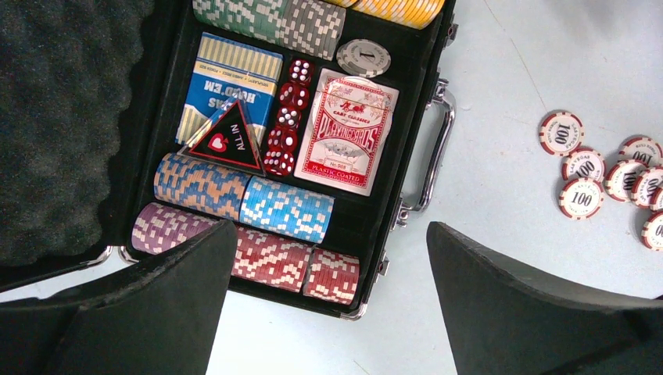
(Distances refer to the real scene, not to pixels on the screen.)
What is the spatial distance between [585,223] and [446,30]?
223mm

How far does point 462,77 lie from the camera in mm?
299

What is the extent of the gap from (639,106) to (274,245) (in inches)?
13.85

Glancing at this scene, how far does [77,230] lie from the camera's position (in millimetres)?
241

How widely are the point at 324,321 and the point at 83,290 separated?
10.34 inches

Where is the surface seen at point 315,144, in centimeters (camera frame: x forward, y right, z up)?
(27.3, -1.5, 3.6)

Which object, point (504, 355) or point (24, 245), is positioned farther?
point (24, 245)

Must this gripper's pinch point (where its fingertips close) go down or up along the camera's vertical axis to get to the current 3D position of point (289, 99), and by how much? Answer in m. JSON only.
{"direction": "up", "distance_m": 0.089}

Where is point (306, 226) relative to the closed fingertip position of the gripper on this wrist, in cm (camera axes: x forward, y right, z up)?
(10.8, -1.9, -1.1)

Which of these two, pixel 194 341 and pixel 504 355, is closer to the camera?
pixel 504 355

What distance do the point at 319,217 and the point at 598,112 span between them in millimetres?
275

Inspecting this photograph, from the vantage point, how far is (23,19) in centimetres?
17.7

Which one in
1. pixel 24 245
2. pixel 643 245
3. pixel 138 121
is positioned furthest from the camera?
pixel 643 245

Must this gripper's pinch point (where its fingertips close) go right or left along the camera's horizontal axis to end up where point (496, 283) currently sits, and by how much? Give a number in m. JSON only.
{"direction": "right", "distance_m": 0.044}

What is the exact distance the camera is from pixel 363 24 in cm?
27.4

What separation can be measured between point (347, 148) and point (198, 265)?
18.2cm

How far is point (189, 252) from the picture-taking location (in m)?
0.104

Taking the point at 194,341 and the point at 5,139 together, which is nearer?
the point at 194,341

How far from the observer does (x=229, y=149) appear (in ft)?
0.862

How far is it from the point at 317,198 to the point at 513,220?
18.8 centimetres

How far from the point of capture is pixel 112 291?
74 millimetres

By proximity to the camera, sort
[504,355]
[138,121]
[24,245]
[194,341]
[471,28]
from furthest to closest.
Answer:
[471,28]
[138,121]
[24,245]
[194,341]
[504,355]

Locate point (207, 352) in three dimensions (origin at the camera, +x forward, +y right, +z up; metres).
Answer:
(0.117, -0.044, -0.058)

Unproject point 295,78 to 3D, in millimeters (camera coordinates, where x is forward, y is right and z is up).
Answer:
(268, -31, 88)

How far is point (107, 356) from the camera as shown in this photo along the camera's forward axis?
2.60 inches

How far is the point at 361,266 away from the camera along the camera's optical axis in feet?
0.885

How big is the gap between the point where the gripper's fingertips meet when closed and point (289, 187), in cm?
12.3
